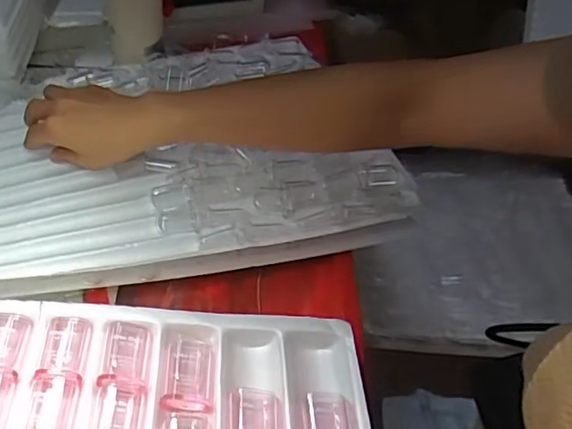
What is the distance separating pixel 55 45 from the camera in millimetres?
655

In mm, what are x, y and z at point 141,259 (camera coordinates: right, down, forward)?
(-117, 36, 428)

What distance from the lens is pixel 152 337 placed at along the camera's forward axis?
360mm

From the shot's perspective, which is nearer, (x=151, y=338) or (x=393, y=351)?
(x=151, y=338)

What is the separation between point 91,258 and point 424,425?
0.306 m

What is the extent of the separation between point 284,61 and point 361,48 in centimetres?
72.0

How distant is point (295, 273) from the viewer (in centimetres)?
50.0

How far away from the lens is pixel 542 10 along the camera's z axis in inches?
46.20

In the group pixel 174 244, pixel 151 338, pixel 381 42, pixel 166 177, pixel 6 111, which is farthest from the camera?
pixel 381 42

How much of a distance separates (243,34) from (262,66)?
13.4 centimetres

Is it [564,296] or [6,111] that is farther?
[564,296]

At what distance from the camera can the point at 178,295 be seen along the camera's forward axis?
469mm

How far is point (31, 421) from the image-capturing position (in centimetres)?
30.0

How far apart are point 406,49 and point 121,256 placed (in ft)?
4.096

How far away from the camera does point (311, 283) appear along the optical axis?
50.7cm

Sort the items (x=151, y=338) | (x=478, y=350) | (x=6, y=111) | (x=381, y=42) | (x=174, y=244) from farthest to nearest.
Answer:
(x=381, y=42) > (x=478, y=350) > (x=6, y=111) > (x=174, y=244) > (x=151, y=338)

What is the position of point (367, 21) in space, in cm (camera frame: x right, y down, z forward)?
(17.3, -44.8, 135.6)

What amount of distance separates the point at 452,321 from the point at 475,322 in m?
0.031

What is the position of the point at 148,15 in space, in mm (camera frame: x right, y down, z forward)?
(-162, -233, 624)

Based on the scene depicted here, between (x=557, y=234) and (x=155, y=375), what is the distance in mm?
808

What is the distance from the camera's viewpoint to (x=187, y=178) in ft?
1.604

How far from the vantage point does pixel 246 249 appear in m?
0.455

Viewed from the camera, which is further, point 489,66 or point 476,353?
point 476,353
